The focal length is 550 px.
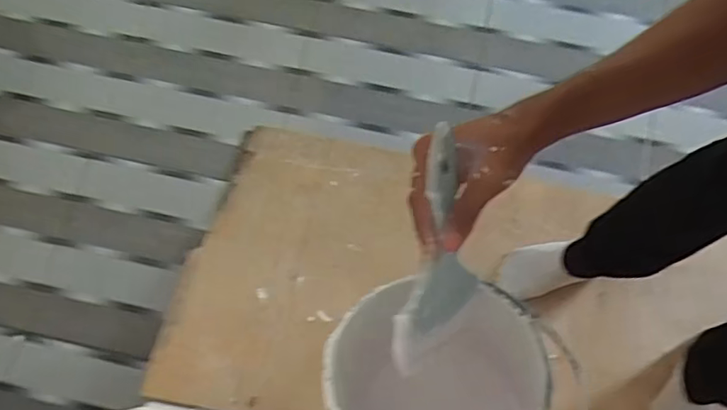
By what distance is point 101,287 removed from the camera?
4.003ft

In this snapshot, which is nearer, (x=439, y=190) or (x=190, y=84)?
(x=439, y=190)

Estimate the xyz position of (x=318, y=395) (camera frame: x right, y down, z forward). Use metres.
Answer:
(-0.093, 0.391, 1.141)

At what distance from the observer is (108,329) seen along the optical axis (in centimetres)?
119.6

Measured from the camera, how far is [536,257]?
1200mm

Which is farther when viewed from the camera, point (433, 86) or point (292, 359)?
point (433, 86)

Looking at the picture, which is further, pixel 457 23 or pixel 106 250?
pixel 457 23

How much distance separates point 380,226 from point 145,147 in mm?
580

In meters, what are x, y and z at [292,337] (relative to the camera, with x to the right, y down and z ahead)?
(-0.149, 0.276, 1.159)

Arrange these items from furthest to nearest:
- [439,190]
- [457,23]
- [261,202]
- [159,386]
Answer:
1. [457,23]
2. [261,202]
3. [159,386]
4. [439,190]

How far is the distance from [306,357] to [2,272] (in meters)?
0.709

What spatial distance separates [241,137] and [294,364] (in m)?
0.532

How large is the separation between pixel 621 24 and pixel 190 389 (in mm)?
1314

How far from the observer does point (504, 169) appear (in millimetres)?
407

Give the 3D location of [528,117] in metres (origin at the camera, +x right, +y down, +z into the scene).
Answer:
(0.129, -0.068, 0.432)

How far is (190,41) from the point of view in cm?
136.2

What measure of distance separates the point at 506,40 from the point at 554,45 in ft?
0.396

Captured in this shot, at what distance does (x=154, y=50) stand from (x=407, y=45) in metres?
0.616

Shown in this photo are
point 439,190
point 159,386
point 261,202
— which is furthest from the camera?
point 261,202

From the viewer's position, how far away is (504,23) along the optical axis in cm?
140.3

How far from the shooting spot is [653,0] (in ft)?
4.705

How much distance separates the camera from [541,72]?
136.8cm

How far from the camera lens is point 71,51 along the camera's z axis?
139.9 centimetres
